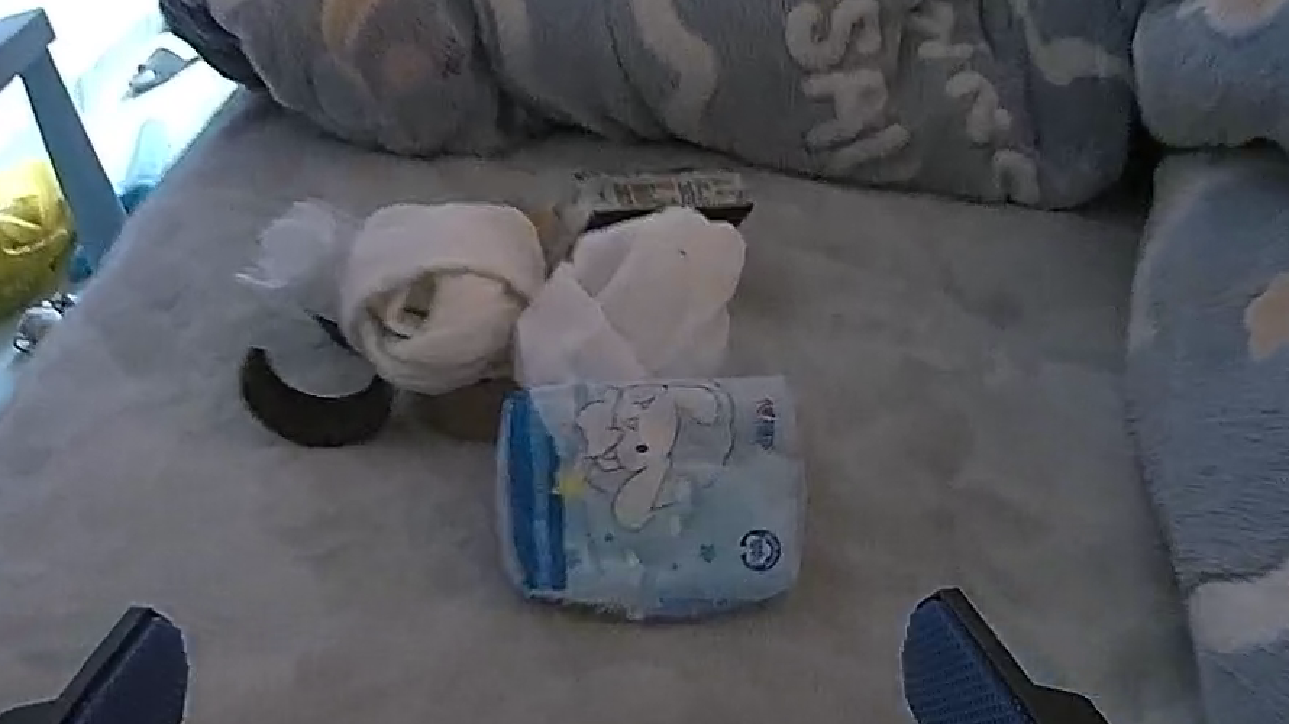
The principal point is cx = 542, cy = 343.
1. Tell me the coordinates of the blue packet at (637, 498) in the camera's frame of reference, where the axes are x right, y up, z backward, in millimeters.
(24, -38, -220)
